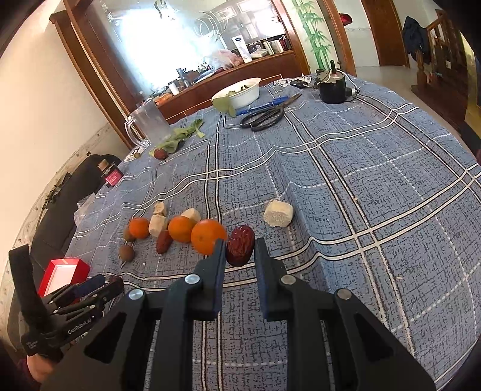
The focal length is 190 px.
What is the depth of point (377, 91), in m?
0.235
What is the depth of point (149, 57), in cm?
95.2
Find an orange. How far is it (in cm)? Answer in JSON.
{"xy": [206, 231], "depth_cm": 16.6}
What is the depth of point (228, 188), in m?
0.242
